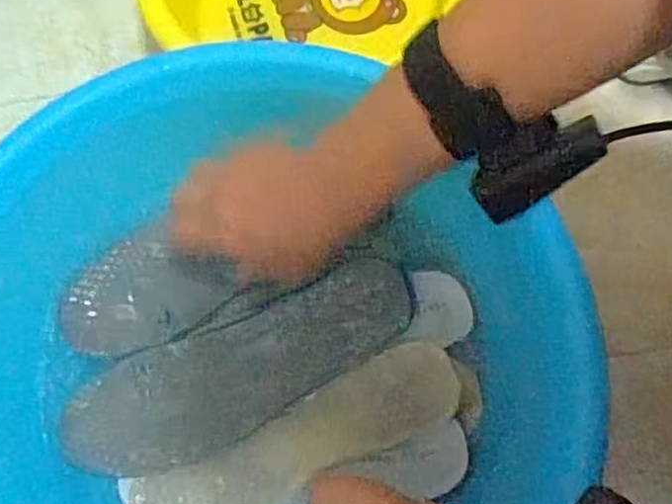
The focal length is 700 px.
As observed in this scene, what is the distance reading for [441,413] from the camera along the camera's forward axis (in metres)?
0.499

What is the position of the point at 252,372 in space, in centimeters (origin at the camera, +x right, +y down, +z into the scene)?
(-6.1, 8.8, 51.6)

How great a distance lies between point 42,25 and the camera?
65.7 cm

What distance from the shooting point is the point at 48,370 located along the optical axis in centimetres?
49.7

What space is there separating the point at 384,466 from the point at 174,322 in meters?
0.185

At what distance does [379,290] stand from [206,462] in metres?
0.174

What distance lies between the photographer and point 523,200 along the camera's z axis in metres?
0.367

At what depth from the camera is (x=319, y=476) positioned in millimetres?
494

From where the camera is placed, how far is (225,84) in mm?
480

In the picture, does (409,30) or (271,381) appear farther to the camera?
(409,30)

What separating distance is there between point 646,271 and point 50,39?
565 millimetres

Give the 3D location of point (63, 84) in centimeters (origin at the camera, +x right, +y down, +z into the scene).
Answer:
(-24.7, -15.2, 63.7)

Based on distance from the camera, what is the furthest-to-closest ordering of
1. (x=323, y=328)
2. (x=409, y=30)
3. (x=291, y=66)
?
(x=409, y=30) → (x=323, y=328) → (x=291, y=66)

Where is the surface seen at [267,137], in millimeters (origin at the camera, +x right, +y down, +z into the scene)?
(-50, -83, 505)

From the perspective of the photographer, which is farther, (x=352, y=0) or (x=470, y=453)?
(x=352, y=0)

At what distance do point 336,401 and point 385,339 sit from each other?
0.058 m

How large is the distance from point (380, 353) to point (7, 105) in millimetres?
403

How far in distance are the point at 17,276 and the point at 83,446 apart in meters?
0.127

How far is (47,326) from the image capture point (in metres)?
0.504

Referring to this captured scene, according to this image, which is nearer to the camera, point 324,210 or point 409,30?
point 324,210

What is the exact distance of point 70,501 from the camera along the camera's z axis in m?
0.463

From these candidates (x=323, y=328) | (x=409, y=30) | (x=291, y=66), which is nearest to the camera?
(x=291, y=66)

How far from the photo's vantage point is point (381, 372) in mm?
513
